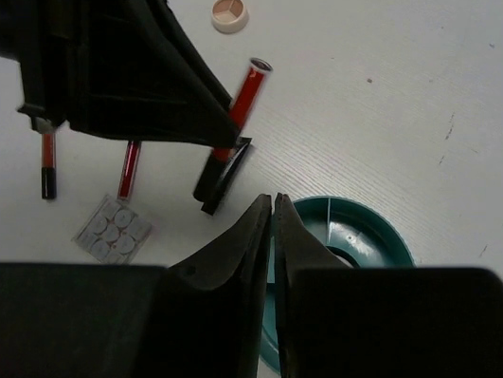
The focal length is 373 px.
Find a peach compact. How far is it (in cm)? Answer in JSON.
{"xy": [229, 13], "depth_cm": 48.8}
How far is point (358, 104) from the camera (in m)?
0.446
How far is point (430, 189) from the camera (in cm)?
40.8
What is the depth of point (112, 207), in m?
0.425
